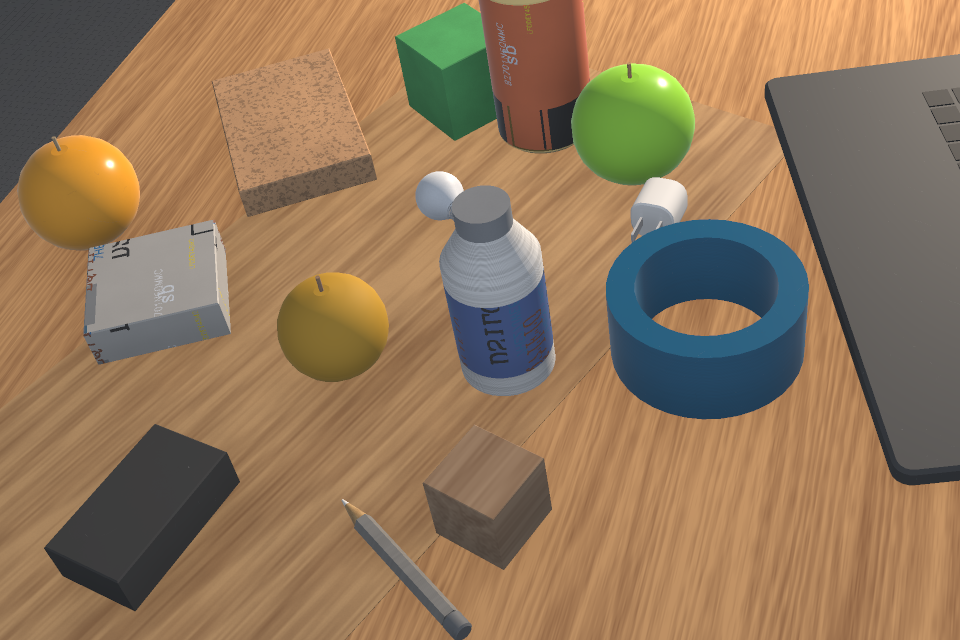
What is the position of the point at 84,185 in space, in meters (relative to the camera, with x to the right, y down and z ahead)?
(-0.252, -0.086, 0.781)

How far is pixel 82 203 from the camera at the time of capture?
78.1cm

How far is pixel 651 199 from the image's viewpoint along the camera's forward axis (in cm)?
74.3

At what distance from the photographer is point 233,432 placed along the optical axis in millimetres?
693

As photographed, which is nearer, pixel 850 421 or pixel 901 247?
pixel 850 421

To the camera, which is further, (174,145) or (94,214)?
(174,145)

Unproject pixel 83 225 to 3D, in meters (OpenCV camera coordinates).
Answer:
(-0.255, -0.061, 0.788)

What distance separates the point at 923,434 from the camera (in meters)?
0.61

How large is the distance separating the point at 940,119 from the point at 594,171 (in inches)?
8.80

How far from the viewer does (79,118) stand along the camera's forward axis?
947 millimetres

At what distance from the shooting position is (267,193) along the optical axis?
32.33 inches

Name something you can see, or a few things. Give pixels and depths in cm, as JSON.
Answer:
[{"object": "bottle", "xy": [496, 295], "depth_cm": 63.0}, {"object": "cube", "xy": [448, 71], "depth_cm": 82.1}]

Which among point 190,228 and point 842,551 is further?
point 190,228

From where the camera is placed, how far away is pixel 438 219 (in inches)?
31.11

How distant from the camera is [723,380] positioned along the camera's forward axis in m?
0.63

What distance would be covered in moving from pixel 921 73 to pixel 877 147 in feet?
0.28

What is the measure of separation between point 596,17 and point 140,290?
1.369 ft

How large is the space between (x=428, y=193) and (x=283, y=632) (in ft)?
0.99
